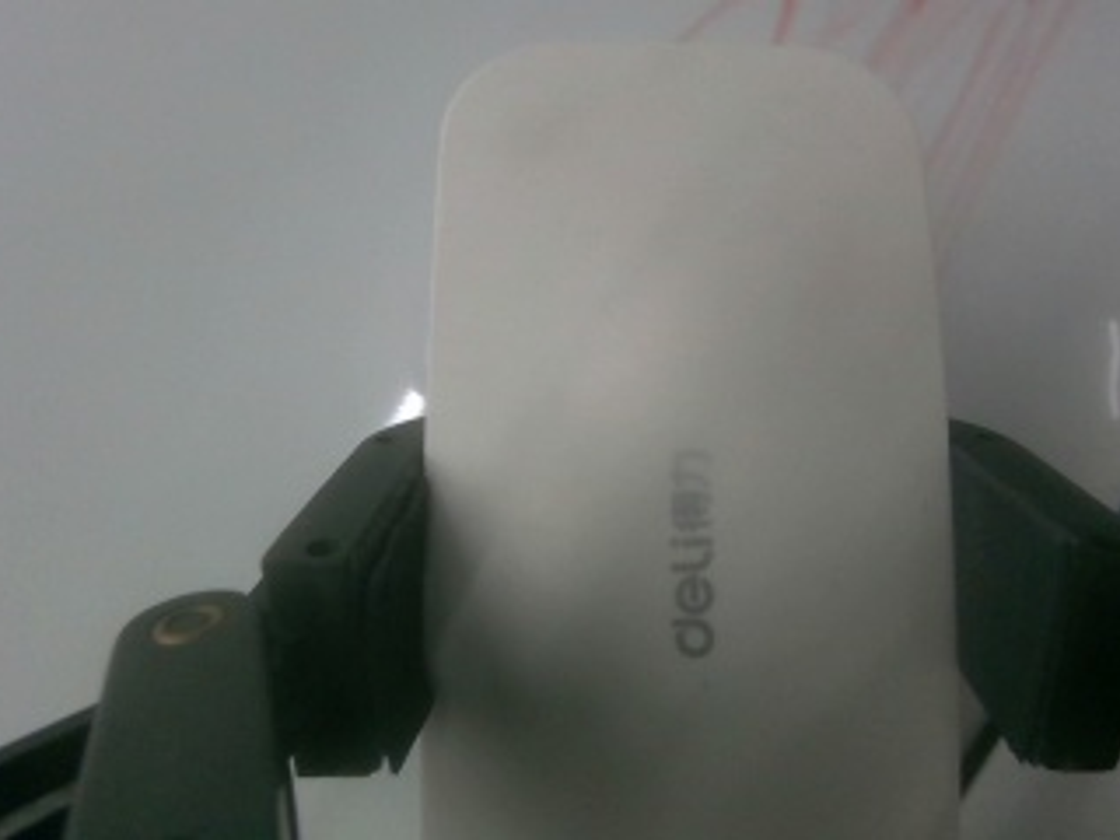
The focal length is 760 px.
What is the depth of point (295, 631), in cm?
6.8
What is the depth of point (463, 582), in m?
0.082
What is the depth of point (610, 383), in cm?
8.5
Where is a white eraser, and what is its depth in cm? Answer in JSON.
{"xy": [691, 603], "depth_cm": 8.0}
